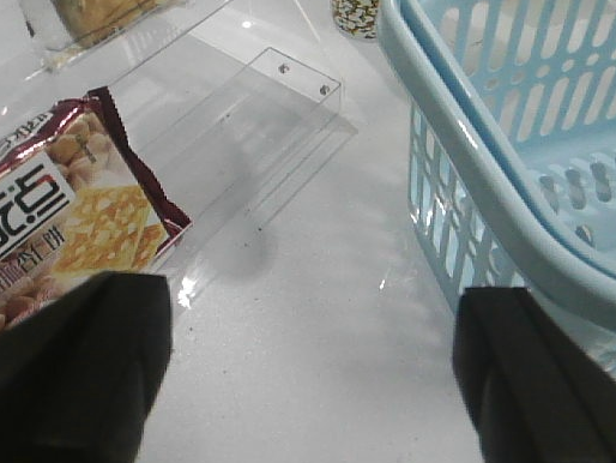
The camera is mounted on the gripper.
<question>Tell me which of the surface at (495, 430) and the surface at (11, 270) is more distant from the lens.</question>
<answer>the surface at (11, 270)</answer>
<question>Any idea how far the surface at (495, 430) is from the surface at (450, 30), in cm?</question>
<answer>30.1 cm</answer>
<question>What's the depth to the surface at (614, 217), in cm?</question>
<answer>42.2 cm</answer>
<question>Using depth, how far is the surface at (40, 457) from the surface at (614, 217), in cm?</question>
<answer>43.1 cm</answer>
<question>How far apart are the surface at (11, 270) and the surface at (283, 412) in real space, point to point, in cm?</question>
<answer>17.1 cm</answer>
<question>If I'm looking through this camera, how far away is the surface at (550, 430), in cm?</question>
<answer>7.6 cm</answer>
<question>How far away from the viewer does the surface at (450, 30) sit, in cm?</question>
<answer>34.5 cm</answer>
